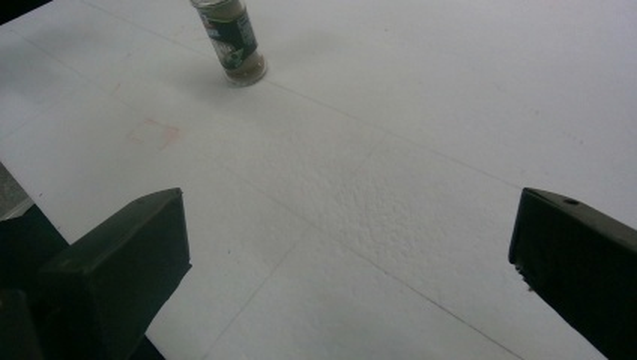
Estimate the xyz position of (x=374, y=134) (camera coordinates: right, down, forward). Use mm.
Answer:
(43, -34, 246)

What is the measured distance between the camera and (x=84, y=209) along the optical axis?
0.801 ft

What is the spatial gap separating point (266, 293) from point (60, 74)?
1.165 ft

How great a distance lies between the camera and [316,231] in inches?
8.15

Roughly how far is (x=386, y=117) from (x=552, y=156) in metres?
0.113

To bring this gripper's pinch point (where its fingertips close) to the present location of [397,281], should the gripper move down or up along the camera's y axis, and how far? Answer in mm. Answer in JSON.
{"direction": "down", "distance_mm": 50}

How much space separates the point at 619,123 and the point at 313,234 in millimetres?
220

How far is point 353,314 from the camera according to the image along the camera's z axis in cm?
17.6

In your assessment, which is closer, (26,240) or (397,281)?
(397,281)

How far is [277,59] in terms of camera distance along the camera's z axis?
0.318 m

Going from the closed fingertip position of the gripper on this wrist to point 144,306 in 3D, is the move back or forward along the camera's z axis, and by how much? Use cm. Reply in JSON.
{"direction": "back", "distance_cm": 4.4}

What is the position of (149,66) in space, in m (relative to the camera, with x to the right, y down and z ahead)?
(-0.178, -0.119, 0.342)

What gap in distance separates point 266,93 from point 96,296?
254 millimetres

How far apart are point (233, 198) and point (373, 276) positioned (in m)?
0.110

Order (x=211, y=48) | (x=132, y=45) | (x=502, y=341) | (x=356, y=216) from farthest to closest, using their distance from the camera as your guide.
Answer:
(x=132, y=45) > (x=211, y=48) > (x=356, y=216) > (x=502, y=341)

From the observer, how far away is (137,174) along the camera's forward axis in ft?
0.844

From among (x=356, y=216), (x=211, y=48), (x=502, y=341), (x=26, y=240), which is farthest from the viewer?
(x=211, y=48)

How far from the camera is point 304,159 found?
242mm

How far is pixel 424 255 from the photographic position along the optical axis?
0.189 m

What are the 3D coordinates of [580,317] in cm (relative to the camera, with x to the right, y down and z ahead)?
(5.8, 3.0, 7.2)

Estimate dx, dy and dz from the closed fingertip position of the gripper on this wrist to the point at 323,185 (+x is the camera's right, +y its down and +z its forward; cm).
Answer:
(-0.5, -0.3, 11.4)

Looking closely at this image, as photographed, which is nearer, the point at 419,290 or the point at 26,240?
the point at 419,290

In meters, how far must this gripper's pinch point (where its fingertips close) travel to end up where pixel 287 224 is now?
0.107

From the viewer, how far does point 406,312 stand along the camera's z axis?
172 mm

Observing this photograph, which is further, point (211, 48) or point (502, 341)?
point (211, 48)

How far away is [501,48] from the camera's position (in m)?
0.280

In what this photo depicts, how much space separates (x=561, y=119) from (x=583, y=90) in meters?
0.036
